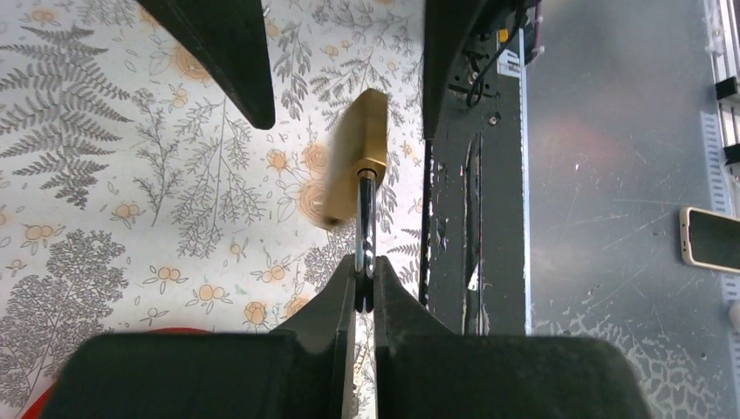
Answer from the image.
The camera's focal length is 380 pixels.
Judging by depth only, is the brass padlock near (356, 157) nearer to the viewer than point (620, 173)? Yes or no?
yes
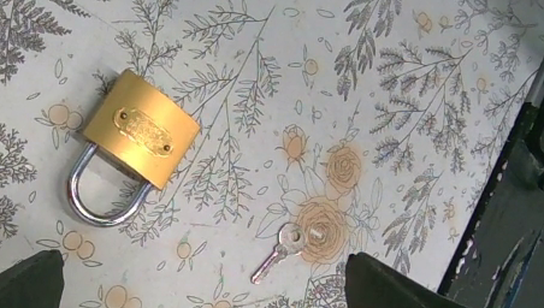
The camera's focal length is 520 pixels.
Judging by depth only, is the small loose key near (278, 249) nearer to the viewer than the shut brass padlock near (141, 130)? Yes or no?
no
